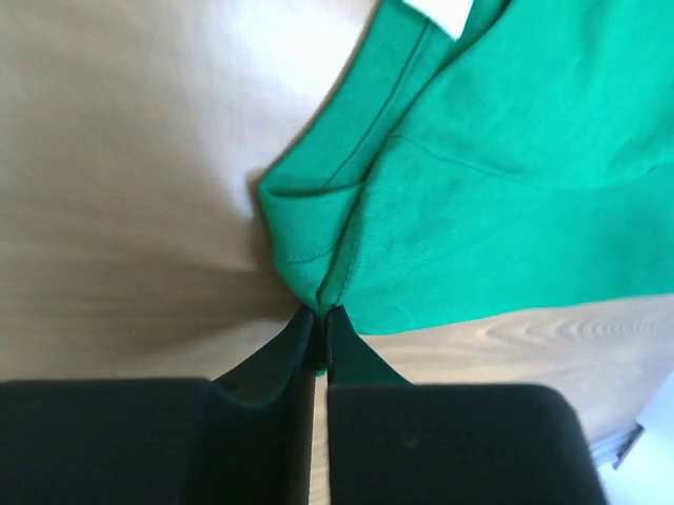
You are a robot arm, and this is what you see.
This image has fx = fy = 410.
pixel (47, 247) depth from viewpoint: 10.0cm
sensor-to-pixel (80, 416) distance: 3.2cm
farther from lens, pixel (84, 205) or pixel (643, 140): pixel (643, 140)
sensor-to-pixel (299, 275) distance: 14.1cm
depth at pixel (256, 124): 11.3cm
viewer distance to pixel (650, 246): 28.7cm
